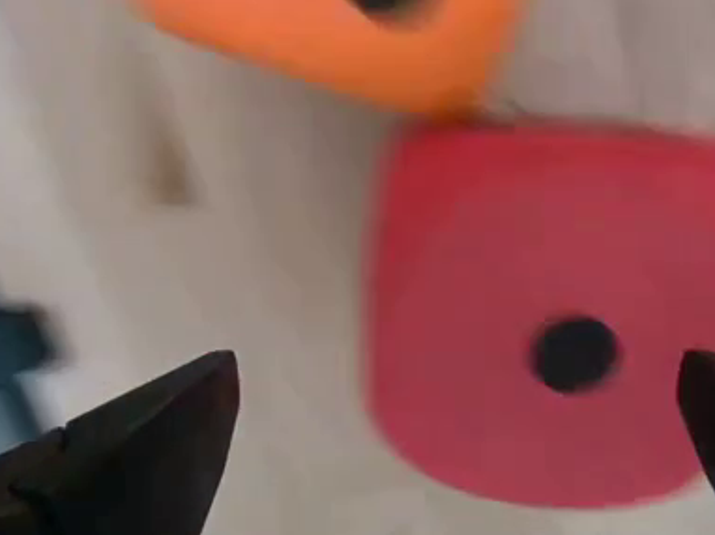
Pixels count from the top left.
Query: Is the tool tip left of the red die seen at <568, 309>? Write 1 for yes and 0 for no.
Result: 1
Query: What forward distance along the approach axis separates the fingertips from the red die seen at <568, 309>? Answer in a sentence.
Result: In the gripper's forward direction, the gap from the tips to the red die seen at <568, 309> measures 1.5 cm.
